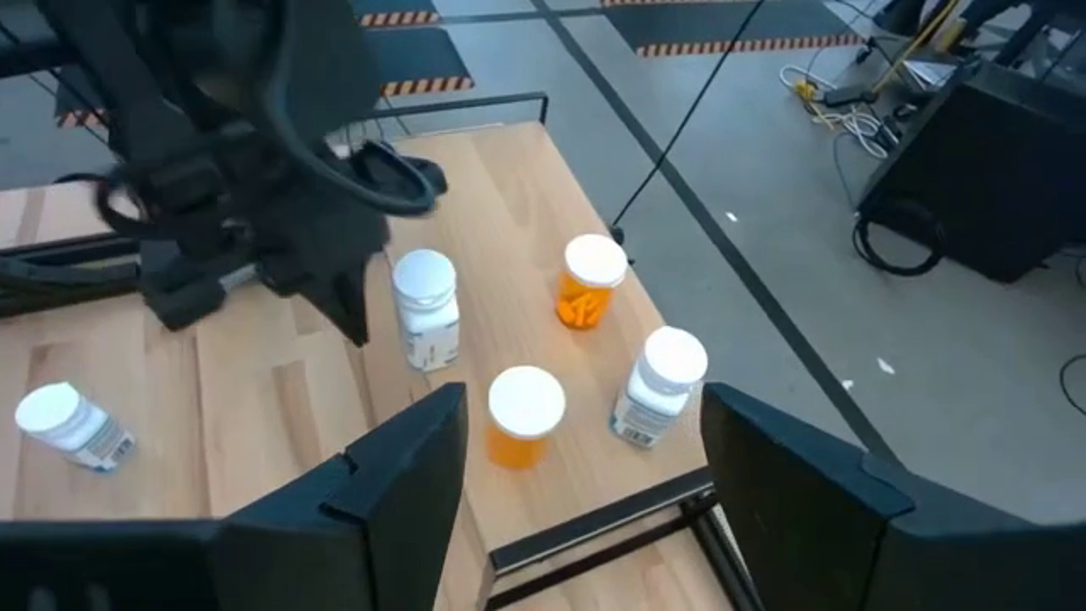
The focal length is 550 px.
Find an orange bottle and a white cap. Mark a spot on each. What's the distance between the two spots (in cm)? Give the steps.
Orange bottle: pixel (594, 272), depth ~ 38.7 cm
White cap: pixel (526, 389), depth ~ 32.5 cm
Difference across the image ~ 8.6 cm
Depth difference = 38.7 - 32.5 = 6.2 cm
Total distance = sqrt(difference across the image**2 + depth difference**2) = sqrt(8.6**2 + 6.2**2) = 10.6 cm
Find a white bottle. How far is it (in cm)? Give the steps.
Pixel: (672, 364)
Edge pixels: (632, 373), (688, 401)
Apparent size = sqrt((688 - 632)**2 + (401 - 373)**2) = 63 px
True size ~ 3.8 cm
Depth = focal length * true size / apparent size = 550 * 3.8 / 63 = 33.2 cm
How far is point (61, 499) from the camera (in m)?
0.445
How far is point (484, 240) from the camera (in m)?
0.482
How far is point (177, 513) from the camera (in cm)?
45.2
